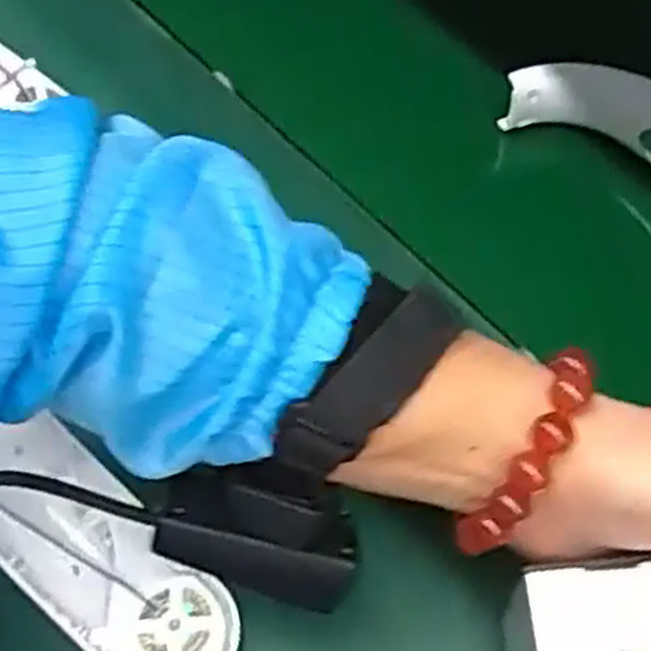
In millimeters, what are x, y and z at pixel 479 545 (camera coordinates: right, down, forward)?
(52, 75, 312)

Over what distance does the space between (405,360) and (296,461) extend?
4.9 centimetres

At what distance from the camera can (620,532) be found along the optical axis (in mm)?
297

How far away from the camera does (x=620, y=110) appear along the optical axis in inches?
19.63

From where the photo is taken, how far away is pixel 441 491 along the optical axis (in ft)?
1.011

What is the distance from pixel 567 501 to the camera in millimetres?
293

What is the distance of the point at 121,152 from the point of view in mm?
285

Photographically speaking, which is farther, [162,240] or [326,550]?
[326,550]

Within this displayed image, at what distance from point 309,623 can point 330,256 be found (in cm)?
17.1

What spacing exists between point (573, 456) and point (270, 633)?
16.3 cm

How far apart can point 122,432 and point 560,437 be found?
13.3cm

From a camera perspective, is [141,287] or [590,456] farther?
[590,456]

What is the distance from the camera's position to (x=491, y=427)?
0.296 metres

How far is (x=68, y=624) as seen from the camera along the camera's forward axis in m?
0.373

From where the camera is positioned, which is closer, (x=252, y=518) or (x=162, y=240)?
(x=162, y=240)

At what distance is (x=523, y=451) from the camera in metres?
0.291

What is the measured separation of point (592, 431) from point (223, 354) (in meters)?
0.119

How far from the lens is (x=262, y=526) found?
12.12 inches

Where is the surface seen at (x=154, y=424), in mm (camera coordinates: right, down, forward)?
(-51, 30, 284)

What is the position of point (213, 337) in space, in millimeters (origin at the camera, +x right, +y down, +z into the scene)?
(-32, 4, 273)

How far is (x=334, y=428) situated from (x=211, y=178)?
0.085 metres
